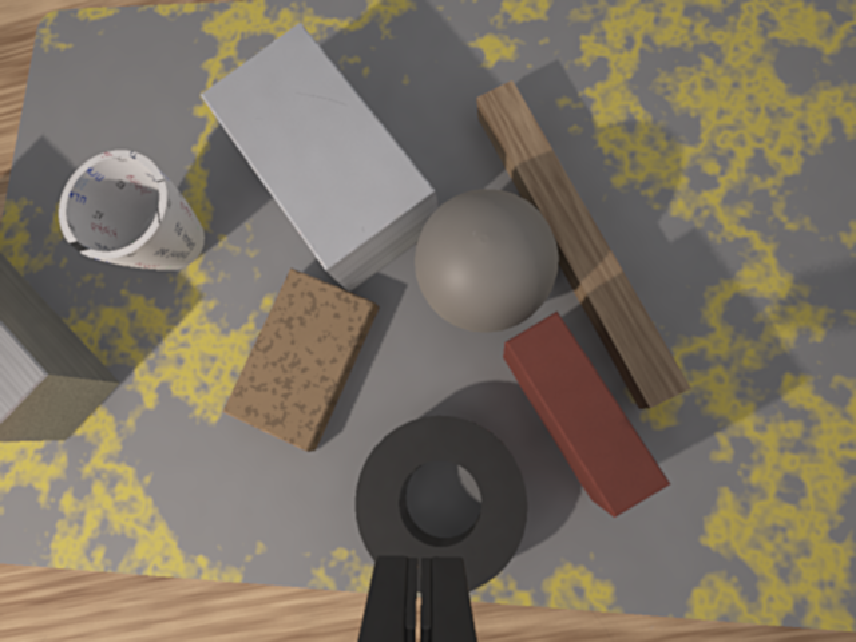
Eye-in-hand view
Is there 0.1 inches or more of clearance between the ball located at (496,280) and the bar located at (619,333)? yes
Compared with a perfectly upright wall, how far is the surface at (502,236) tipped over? about 78°
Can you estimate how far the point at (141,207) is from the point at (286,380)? about 4.2 inches
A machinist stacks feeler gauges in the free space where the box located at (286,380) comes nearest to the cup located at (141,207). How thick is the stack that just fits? about 1.8 inches
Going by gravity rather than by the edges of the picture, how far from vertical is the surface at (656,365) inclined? about 90°
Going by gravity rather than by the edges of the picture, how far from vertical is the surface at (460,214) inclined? about 60°
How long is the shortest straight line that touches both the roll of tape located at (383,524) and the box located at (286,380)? about 1.0 inches
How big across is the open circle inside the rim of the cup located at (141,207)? about 1.6 inches
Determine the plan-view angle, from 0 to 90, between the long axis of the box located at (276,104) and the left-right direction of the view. about 54°
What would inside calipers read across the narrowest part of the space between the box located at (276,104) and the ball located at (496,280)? about 0.2 inches
